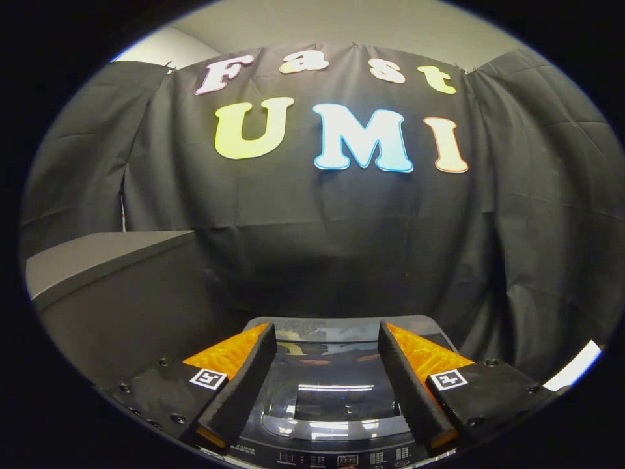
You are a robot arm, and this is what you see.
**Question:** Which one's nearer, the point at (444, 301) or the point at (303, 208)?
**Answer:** The point at (303, 208).

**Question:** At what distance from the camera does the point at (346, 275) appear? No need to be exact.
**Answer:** 69 cm.

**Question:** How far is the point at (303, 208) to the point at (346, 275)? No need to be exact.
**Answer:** 29 cm.

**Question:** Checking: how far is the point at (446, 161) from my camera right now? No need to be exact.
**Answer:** 66 cm.

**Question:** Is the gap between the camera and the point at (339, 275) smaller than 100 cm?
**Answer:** Yes.

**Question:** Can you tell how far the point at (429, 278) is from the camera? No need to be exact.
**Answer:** 73 cm.

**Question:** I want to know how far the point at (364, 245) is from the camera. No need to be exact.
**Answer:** 67 cm.

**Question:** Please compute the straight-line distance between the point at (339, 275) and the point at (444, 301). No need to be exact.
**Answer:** 56 cm.

